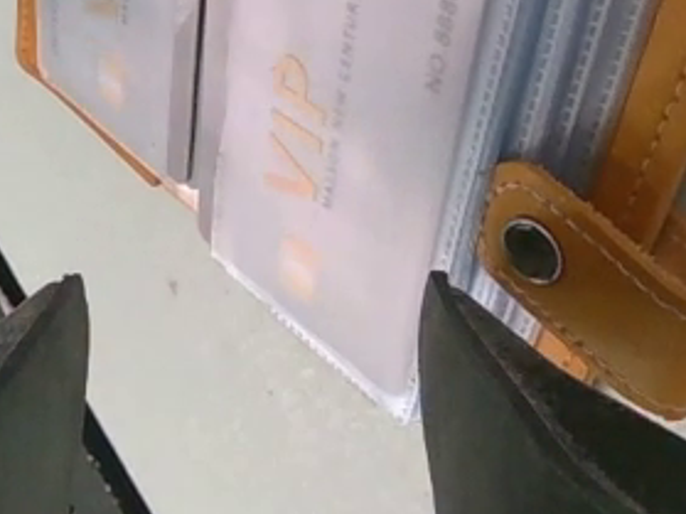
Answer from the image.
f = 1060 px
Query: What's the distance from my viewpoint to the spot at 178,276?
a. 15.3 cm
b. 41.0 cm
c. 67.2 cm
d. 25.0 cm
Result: d
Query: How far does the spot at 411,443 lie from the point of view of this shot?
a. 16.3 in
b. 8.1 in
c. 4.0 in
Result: b
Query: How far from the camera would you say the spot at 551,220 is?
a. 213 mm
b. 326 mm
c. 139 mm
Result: c
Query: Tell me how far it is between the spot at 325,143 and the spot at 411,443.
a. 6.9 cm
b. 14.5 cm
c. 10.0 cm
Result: a
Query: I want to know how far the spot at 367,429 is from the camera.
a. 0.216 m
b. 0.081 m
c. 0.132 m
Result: a
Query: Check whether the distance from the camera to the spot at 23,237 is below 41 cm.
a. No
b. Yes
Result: b
